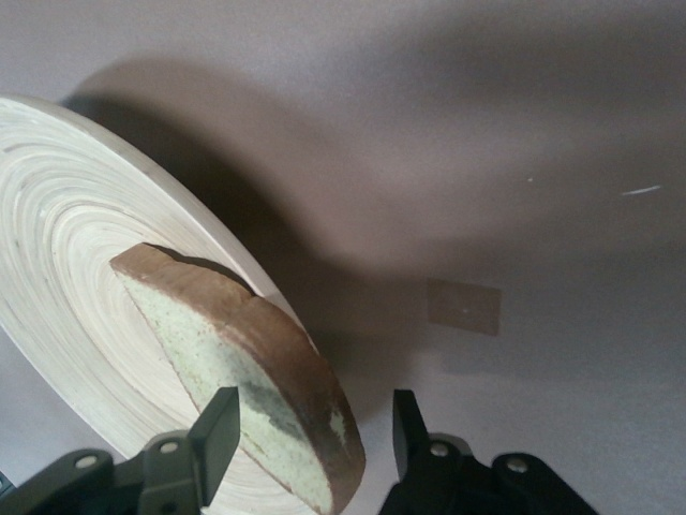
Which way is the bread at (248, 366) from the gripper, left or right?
Going by the photo, left.
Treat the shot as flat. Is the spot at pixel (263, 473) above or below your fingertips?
In the shot, the spot at pixel (263, 473) is below the fingertips.
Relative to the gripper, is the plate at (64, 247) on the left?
Yes.
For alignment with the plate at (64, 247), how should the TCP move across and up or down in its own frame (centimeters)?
Move 16.4 centimeters to the left and 5.6 centimeters up.
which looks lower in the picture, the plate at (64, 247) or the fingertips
The fingertips are lower in the picture.
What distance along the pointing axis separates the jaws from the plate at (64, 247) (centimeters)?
Roughly 10.2 centimeters ahead of the tips.
